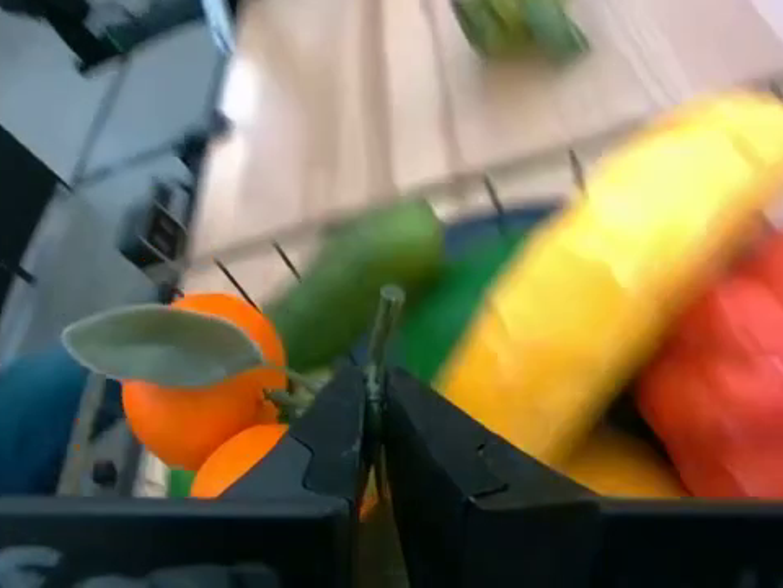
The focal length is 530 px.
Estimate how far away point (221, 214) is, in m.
0.45
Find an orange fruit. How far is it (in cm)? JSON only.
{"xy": [181, 418], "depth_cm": 12.0}
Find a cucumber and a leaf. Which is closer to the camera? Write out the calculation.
Cucumber: pixel (385, 250), depth ≈ 16.4 cm
Leaf: pixel (157, 343), depth ≈ 11.2 cm
Depths: 11.2 < 16.4
Answer: leaf
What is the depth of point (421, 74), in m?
0.43
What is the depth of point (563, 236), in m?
0.12
